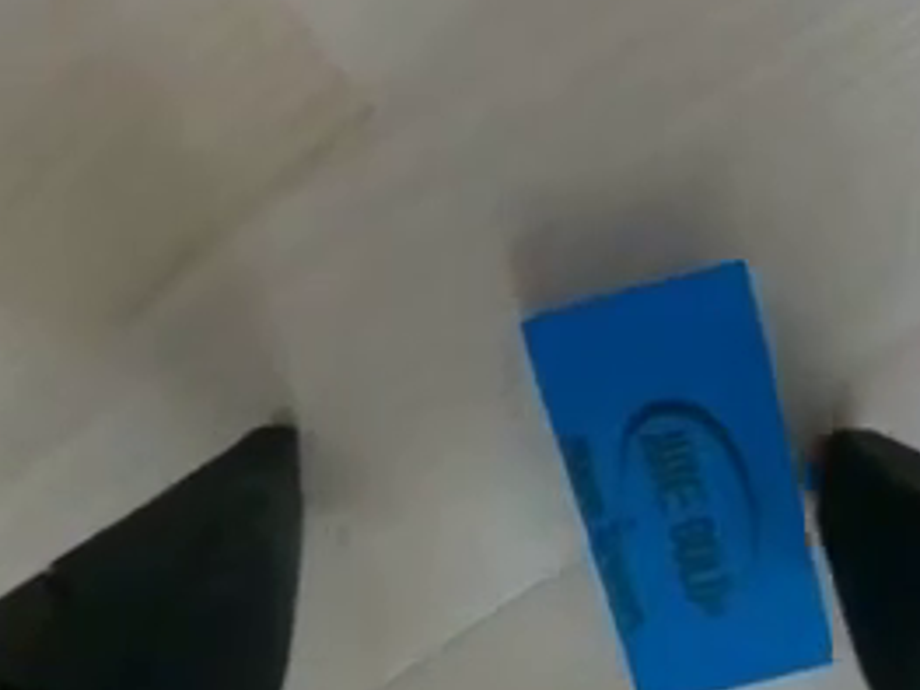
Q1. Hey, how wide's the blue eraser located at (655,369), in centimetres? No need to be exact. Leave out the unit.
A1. 2

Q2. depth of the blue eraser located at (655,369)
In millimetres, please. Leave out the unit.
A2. 105

